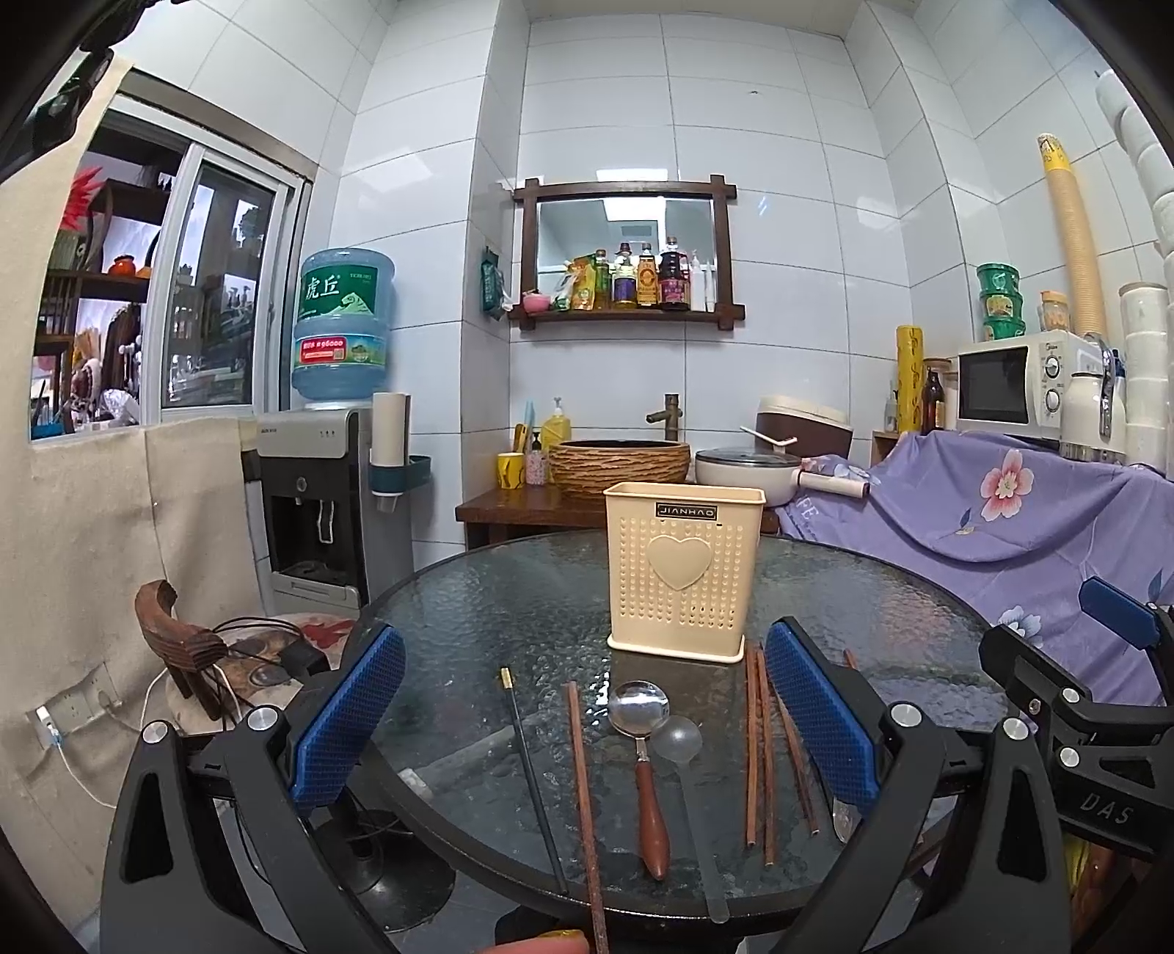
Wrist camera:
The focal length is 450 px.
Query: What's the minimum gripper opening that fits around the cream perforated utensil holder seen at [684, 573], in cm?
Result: 13 centimetres
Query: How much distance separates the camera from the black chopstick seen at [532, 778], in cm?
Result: 24 centimetres
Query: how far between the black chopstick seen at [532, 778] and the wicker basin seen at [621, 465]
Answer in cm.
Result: 86 centimetres
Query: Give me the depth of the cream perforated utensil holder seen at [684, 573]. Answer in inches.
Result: 15 inches
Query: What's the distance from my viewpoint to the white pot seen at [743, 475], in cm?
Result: 100 centimetres
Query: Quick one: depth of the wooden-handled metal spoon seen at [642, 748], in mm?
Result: 274 millimetres
